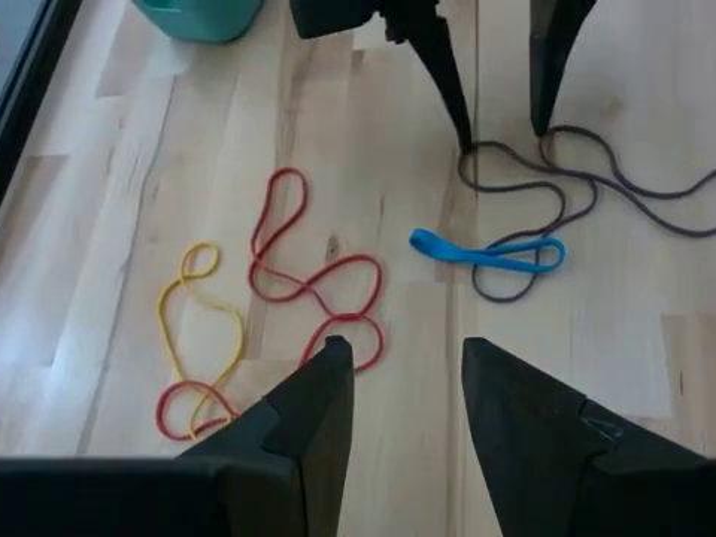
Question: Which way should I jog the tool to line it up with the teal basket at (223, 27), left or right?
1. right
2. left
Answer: 2. left

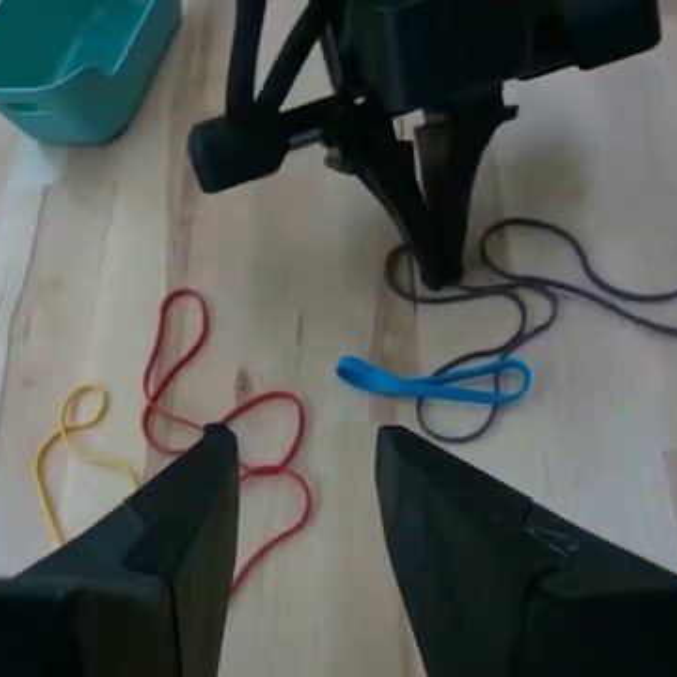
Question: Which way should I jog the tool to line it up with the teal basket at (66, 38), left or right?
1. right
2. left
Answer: 2. left

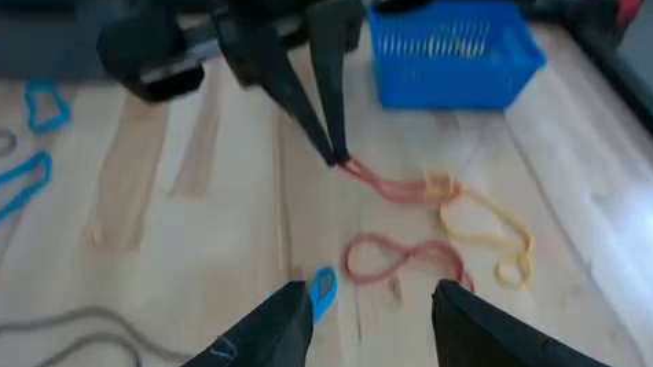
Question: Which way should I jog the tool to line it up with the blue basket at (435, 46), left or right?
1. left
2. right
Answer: 2. right

